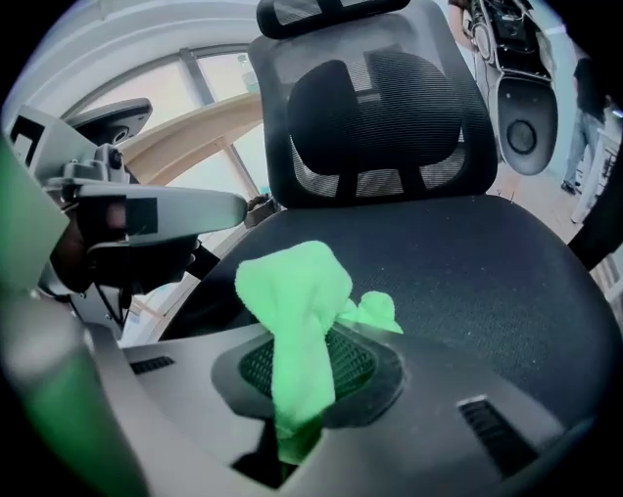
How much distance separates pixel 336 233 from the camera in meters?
0.217

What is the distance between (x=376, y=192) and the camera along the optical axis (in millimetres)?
331

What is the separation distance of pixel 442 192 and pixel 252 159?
5.498 feet

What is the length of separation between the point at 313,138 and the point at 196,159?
83.8 centimetres

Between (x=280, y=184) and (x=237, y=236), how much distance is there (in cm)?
96.5

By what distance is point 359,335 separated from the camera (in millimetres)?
75

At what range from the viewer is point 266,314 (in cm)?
7.9

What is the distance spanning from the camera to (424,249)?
0.468ft

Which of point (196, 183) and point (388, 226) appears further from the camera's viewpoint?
point (196, 183)

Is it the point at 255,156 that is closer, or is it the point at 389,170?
the point at 389,170

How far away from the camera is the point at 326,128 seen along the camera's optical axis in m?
0.237

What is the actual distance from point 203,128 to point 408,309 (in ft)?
1.904

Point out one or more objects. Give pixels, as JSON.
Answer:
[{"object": "cloth", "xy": [291, 293]}, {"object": "seat", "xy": [469, 262]}]

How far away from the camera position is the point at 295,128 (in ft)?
0.814

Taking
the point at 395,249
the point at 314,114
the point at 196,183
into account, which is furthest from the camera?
the point at 196,183

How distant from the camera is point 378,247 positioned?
17.2cm

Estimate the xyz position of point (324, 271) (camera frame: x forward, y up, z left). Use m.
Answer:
(0.098, -0.016, -0.009)

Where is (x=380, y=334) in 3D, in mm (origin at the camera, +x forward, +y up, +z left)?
(73, -49, -39)
